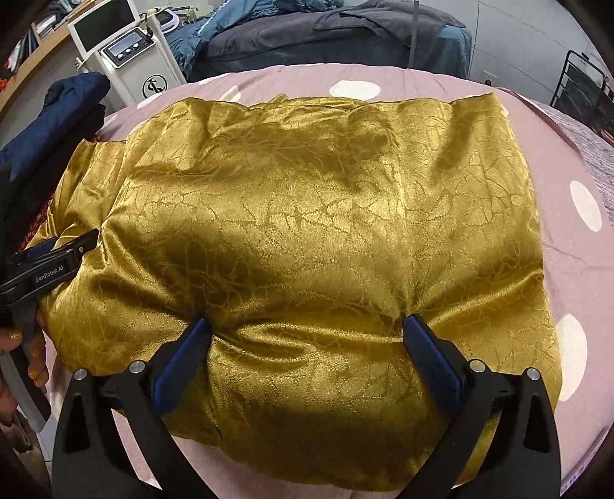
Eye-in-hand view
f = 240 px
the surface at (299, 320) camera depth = 4 inches
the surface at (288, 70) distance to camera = 13 inches
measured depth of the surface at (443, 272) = 4 inches
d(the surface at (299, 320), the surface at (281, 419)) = 2 inches
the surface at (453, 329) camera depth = 4 inches
